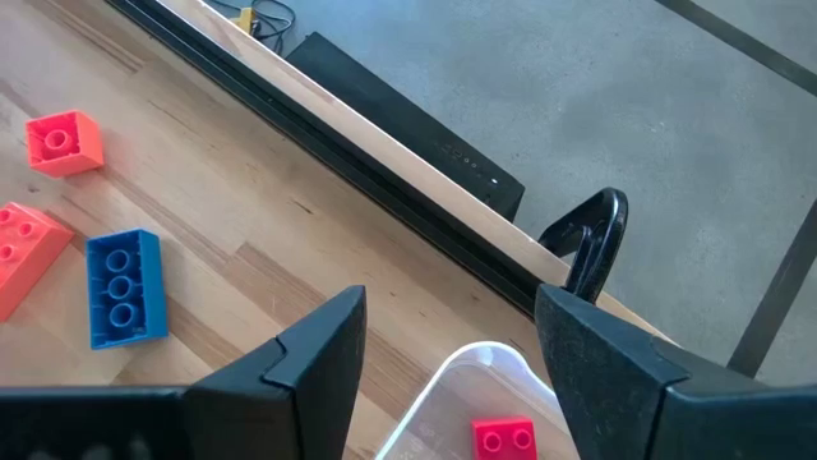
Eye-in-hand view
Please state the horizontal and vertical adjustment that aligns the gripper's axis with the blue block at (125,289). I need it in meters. 0.18 m to the left, 0.06 m down.
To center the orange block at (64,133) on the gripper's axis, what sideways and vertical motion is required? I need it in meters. 0.23 m to the left, 0.02 m up.
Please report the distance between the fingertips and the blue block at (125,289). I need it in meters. 0.23 m.
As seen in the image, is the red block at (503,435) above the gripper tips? No.
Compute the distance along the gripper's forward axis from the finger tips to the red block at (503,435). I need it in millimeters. 74 mm.
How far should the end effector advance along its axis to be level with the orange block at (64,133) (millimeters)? 167 mm.
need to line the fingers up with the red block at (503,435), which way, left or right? Right.
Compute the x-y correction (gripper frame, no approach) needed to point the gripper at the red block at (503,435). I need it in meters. 0.04 m to the right, 0.12 m down.
